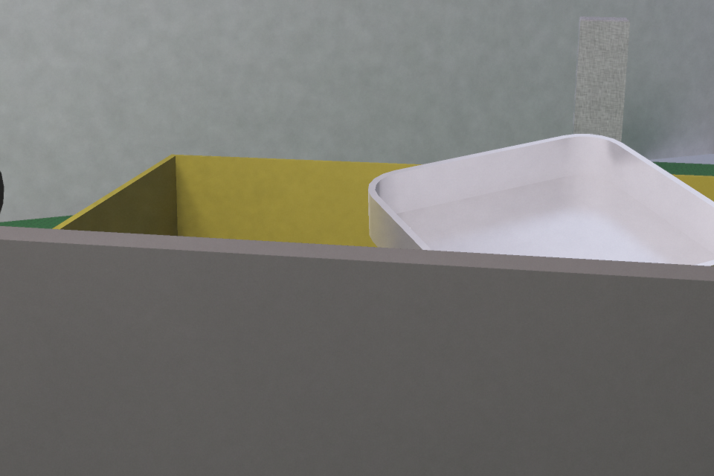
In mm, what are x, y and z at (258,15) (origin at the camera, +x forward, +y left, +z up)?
(4370, 374, 845)

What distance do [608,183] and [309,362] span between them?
23.21 inches

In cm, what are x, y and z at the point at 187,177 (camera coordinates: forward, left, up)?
(111.4, 16.4, 5.9)

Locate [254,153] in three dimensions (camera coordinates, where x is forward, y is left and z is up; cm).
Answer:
(449.7, 39.9, 33.0)

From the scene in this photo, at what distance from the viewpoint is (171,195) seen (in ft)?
3.620

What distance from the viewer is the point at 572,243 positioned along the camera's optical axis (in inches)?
35.08

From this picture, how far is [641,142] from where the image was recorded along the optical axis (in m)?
5.370

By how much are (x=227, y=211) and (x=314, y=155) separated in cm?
351.2

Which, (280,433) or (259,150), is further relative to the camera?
(259,150)

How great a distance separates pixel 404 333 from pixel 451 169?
51.9 cm

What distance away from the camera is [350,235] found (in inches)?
43.54

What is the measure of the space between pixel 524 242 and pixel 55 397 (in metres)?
0.499

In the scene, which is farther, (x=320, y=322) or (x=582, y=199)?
(x=582, y=199)

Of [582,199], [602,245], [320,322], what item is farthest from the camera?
[582,199]

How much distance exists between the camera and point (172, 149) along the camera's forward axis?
434.2cm

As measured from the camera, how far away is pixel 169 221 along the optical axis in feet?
3.610

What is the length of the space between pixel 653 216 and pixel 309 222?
1.106ft

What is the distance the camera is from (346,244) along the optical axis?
110.9 centimetres

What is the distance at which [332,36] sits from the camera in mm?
4530

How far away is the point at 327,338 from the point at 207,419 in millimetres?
62

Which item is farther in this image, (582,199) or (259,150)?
(259,150)

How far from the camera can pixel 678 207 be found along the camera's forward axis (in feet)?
2.953

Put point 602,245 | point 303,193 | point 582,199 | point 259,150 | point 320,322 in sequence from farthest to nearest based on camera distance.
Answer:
point 259,150, point 303,193, point 582,199, point 602,245, point 320,322
